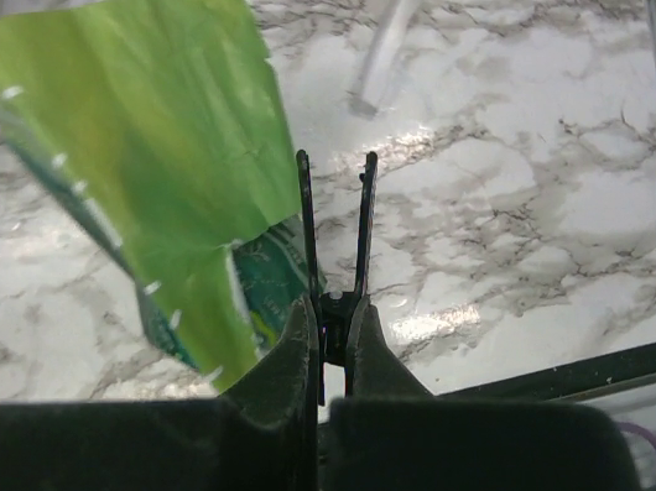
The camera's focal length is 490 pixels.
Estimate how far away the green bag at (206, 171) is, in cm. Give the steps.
True span ≈ 10.4 cm
Opposite edges: (73, 217), (290, 143)
Span in pixels = √((290 - 73)² + (217 - 143)²) = 229 px
Depth = focal length × true span / span in pixels = 490 × 10.4 / 229 = 22.3 cm
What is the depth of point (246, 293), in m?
0.28
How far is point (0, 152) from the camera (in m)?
0.38
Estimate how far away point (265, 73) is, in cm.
24.4
